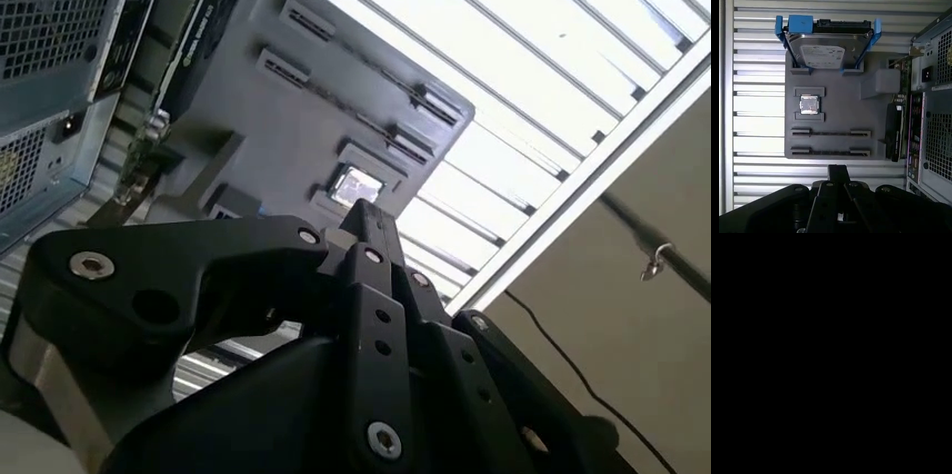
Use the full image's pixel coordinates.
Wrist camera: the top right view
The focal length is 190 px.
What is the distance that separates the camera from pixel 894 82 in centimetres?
23.0

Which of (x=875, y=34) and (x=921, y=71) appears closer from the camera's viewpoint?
(x=875, y=34)

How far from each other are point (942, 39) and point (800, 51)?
216 millimetres

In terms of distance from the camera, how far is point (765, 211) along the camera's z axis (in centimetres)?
8.5

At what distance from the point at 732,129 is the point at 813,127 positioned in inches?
6.18

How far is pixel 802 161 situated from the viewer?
36.8 cm

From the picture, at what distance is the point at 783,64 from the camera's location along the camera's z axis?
0.36m

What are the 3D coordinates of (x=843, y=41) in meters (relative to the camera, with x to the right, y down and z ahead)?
(0.009, -0.088, 0.225)

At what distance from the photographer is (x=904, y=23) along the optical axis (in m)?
0.37

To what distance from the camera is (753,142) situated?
1.182 feet

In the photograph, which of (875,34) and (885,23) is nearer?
(875,34)

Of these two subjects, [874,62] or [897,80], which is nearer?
[897,80]

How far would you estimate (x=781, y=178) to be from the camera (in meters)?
0.37

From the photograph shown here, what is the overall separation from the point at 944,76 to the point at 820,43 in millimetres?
195

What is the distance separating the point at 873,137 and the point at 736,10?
1.155 ft

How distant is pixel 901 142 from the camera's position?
0.30 m

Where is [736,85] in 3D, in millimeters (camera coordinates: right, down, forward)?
(-189, -60, 354)
